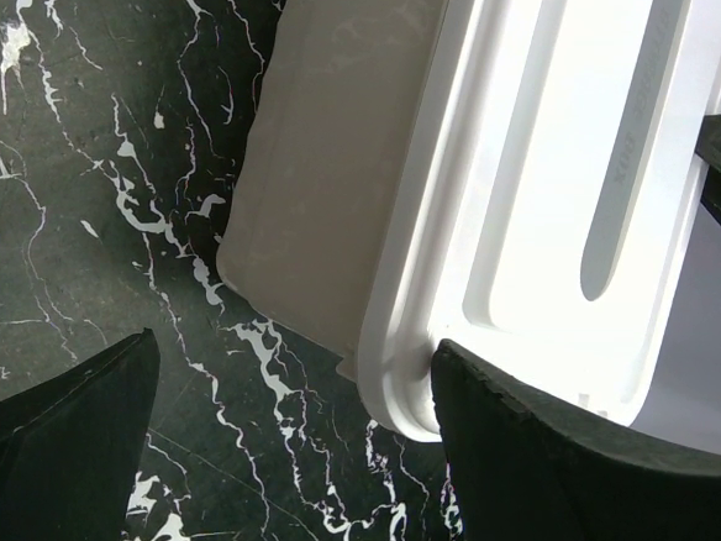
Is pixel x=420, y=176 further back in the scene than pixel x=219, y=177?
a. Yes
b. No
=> b. No
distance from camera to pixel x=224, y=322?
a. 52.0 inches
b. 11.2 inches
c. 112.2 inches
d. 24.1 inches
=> b. 11.2 inches
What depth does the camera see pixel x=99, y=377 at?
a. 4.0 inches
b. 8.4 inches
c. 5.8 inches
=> a. 4.0 inches
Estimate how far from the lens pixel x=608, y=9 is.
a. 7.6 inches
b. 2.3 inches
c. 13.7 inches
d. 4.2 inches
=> a. 7.6 inches
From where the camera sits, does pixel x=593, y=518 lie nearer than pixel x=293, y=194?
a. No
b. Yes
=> b. Yes
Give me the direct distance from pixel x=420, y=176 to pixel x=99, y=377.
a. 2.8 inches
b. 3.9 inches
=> b. 3.9 inches
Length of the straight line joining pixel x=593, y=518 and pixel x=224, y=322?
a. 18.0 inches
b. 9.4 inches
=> b. 9.4 inches
